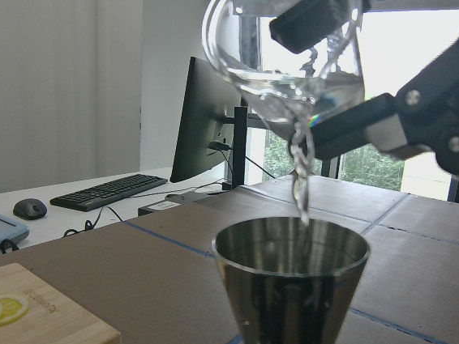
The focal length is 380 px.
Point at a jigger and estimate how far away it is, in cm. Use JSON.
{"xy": [292, 280], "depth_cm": 9.8}
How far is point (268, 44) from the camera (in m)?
0.132
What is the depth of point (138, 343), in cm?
40.8
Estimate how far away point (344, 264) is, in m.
0.139
